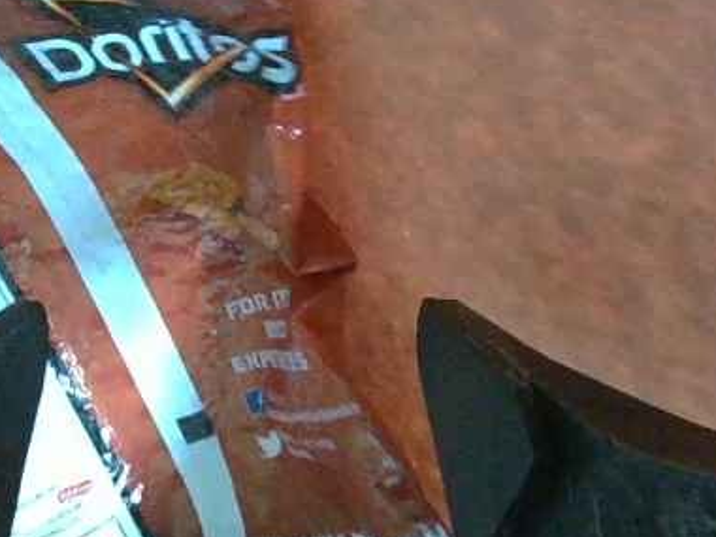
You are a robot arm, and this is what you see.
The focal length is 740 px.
**Question:** The surface at (x=225, y=462) or the surface at (x=12, y=123), which one's closer?
**Answer:** The surface at (x=12, y=123) is in front.

**Question:** The surface at (x=628, y=477) or the surface at (x=259, y=421), which one's closer?
**Answer:** The surface at (x=628, y=477) is in front.

**Question:** The surface at (x=166, y=187) or the surface at (x=0, y=481), which one's closer?
**Answer:** The surface at (x=0, y=481) is in front.

**Question:** Say the depth of the surface at (x=89, y=456). Round it.
**Answer:** Its depth is about 20 centimeters.

**Question:** Let me check the distance from the surface at (x=225, y=462) to the surface at (x=628, y=477). Round it.
**Answer:** Looks like 15 centimeters.

